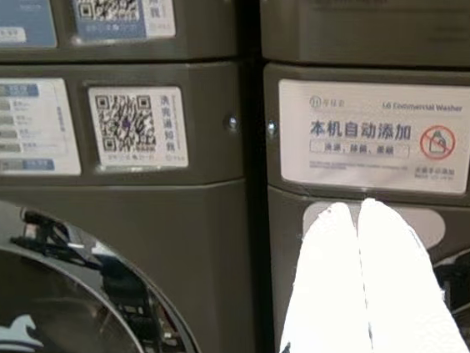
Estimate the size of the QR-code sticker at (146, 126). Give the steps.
Actual size ≈ 9.7 cm
Edges: (94, 127), (184, 126)
Size in pixels = √((184 − 94)² + (127 − 126)²) = 90 px
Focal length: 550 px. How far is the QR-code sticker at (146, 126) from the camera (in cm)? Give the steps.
Distance from the camera = focal length × actual size / size in pixels = 550 × 9.7 / 90 = 59.3 cm
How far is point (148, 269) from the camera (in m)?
0.661
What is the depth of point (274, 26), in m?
0.525
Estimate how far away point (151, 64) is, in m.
0.556
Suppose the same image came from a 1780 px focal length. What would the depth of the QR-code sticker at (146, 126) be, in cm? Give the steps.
Distance from the camera = focal length × actual size / size in pixels = 1780 × 9.7 / 90 = 191.8 cm
